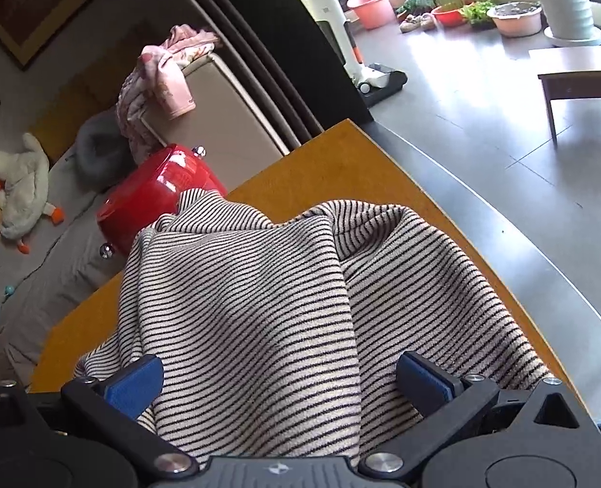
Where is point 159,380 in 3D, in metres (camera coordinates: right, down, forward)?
(-0.051, 0.049, 0.116)

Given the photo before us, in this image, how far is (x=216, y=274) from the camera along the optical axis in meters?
0.17

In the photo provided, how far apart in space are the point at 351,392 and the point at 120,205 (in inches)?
23.38

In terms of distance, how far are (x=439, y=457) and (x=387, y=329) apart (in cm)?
8.0

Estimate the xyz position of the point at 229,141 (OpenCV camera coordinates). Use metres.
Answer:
(-0.171, -0.256, 0.848)

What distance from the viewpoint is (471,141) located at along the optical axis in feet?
3.54

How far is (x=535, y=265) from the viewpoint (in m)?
0.68

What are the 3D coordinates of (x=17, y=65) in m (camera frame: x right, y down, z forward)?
(-1.345, -0.917, 1.172)

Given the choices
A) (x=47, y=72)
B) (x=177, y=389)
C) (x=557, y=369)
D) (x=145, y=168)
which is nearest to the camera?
(x=557, y=369)

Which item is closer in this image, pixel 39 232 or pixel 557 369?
pixel 557 369

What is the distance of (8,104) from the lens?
49.31 inches

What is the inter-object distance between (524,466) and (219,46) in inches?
41.82

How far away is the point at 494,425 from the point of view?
0.253 feet

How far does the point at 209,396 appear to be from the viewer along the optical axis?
0.13 meters

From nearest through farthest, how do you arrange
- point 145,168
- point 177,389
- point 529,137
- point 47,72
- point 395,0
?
point 177,389 → point 145,168 → point 529,137 → point 47,72 → point 395,0

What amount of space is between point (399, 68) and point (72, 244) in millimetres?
1838

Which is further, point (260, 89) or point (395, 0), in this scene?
point (395, 0)

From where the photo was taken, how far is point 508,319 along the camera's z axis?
0.375 ft

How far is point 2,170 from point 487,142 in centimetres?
217.2

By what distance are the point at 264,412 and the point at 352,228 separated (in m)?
0.09

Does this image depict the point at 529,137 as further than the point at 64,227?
No

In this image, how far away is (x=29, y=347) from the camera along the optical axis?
1.05m

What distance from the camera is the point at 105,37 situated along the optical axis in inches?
49.26
